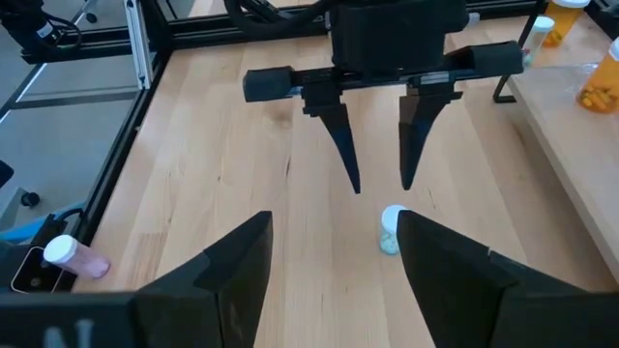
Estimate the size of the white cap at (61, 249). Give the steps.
True size ≈ 2.8 cm
Opposite edges: (44, 249), (75, 249)
Apparent size = 75 − 44 = 31 px
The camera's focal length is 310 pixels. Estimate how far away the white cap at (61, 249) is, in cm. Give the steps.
Distance from the camera = focal length × true size ÷ apparent size = 310 × 2.8 ÷ 31 = 28.0 cm
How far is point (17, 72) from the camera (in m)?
2.187
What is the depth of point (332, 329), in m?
0.284
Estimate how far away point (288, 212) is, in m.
0.360
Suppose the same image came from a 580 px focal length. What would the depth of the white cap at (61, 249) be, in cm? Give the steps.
Distance from the camera = focal length × true size ÷ apparent size = 580 × 2.8 ÷ 31 = 52.4 cm
